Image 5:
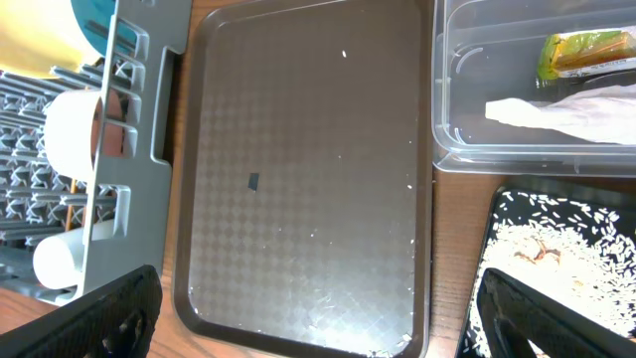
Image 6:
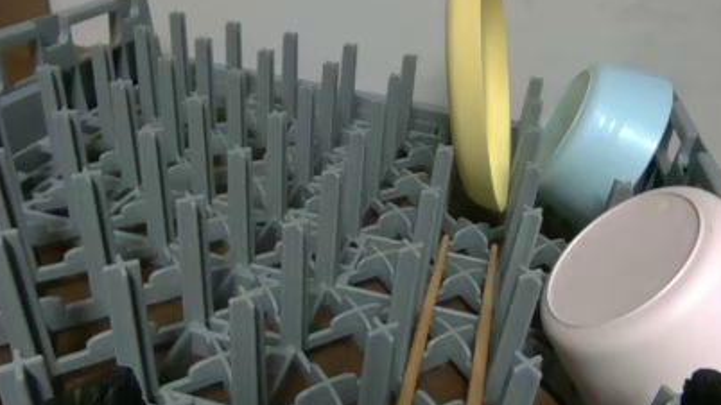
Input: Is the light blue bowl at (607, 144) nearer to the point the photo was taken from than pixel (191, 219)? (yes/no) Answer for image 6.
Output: no
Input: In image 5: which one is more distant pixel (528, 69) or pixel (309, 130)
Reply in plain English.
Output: Of the two, pixel (528, 69) and pixel (309, 130), the farther is pixel (309, 130).
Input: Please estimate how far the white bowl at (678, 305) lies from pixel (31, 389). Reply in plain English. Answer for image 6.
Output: The straight-line distance between the white bowl at (678, 305) and pixel (31, 389) is 8.9in.
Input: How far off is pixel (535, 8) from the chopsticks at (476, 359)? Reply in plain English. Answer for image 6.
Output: Taking depth into account, the chopsticks at (476, 359) and pixel (535, 8) are 14.6in apart.
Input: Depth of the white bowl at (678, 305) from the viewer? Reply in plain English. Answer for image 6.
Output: Relative to the camera, the white bowl at (678, 305) sits at a depth of 8.4in.
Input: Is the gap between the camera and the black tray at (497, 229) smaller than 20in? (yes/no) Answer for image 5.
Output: yes
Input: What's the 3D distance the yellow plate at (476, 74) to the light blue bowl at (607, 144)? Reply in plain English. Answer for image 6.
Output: Taking depth into account, the yellow plate at (476, 74) and the light blue bowl at (607, 144) are 3.8in apart.
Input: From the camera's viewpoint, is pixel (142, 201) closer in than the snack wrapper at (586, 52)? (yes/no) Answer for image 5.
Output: no
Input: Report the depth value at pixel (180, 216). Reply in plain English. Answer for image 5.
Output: The distance from the camera to pixel (180, 216) is 15.9in.
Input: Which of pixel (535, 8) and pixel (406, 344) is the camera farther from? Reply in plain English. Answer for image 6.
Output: For pixel (535, 8) versus pixel (406, 344), the deeper object is pixel (535, 8).
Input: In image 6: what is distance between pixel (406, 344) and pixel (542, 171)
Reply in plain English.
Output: Pixel (406, 344) and pixel (542, 171) are 6.4in apart.
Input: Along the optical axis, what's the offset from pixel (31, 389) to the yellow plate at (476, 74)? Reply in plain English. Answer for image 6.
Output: The camera's distance to the yellow plate at (476, 74) is greater than its distance to pixel (31, 389) by 5.0in.
